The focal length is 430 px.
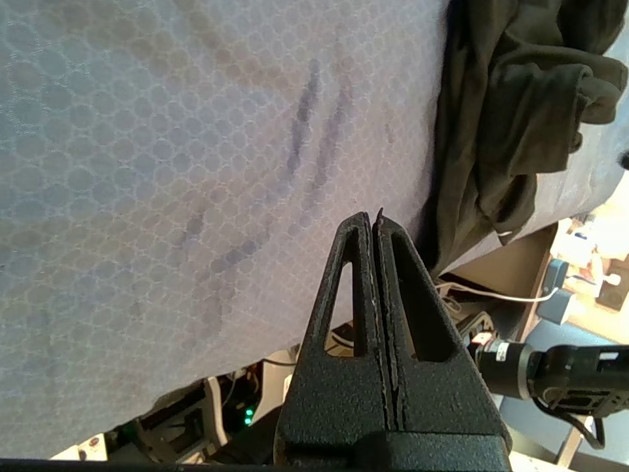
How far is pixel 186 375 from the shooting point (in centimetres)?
22.7

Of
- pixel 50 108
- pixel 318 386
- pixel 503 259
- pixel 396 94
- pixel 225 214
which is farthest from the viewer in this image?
pixel 503 259

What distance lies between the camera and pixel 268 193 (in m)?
0.201

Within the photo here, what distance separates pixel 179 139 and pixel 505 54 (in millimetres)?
256

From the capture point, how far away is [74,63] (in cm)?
12.5

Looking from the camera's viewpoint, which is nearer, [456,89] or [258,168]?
[258,168]

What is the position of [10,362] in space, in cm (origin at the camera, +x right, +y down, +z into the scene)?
(-10.0, 4.2, 14.3)

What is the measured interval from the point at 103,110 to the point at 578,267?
4.701 feet

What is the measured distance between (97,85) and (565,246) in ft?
4.440

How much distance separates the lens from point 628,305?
4.539 feet

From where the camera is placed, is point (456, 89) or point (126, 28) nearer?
point (126, 28)

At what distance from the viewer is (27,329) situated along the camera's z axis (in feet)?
0.464

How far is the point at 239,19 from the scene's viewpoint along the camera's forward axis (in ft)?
0.526

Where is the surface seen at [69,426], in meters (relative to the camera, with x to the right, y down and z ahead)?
(-0.105, 0.081, 0.183)

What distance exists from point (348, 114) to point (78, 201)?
5.50 inches

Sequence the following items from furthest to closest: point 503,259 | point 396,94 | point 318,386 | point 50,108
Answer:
1. point 503,259
2. point 396,94
3. point 50,108
4. point 318,386

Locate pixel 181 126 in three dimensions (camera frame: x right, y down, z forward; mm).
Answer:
(-48, -40, 156)

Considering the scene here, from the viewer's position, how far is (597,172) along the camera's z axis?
896 millimetres

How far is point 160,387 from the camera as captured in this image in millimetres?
213

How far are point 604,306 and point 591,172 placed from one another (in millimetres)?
813

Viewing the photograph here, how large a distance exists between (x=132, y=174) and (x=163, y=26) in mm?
49

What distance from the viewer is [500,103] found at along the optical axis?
0.308m

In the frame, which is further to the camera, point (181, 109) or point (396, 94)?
point (396, 94)
